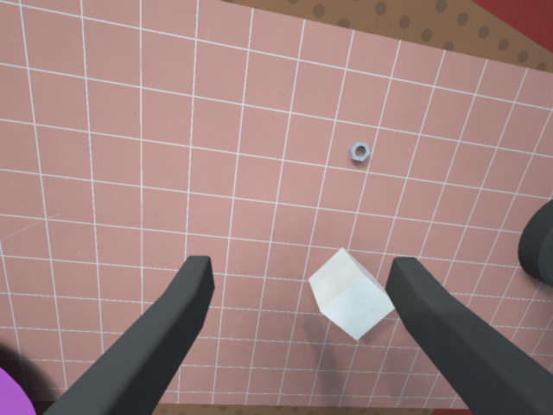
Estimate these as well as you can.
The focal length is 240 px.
**How far away from the viewer does the nut seen at 364,150 sit? Give it in mm. Leave out the unit.**
179

**How far away from the viewer does the cube seen at 349,295 sit? Give it in mm. Leave out the unit.**
170

**How far away from the viewer does pixel 15,298 sit? Give it in mm. Leave out the unit.**
193

**How far away from the viewer does pixel 489,35 sit? Give it in mm. Leave out the unit.**
169

**How far away from the viewer does pixel 98,280 sit? Give it in mm. Leave out the unit.**
195

**How far away from the viewer does pixel 371,261 sit? Give it in mm. Leave out the unit.**
211

**How far away does pixel 318,347 sit from the point where this was shot? Give it in mm. Leave out the unit.**
234

**Looking at this photo, what's the depth of pixel 88,166? Give it in mm. Leave out the unit.**
170

